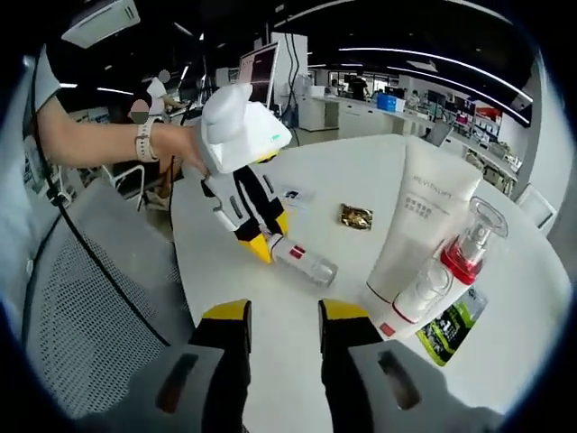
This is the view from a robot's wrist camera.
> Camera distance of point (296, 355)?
around 16 cm
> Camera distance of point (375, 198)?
around 38 cm
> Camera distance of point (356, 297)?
around 21 cm
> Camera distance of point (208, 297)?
around 21 cm
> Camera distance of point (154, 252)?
around 25 cm
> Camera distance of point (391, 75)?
around 360 cm
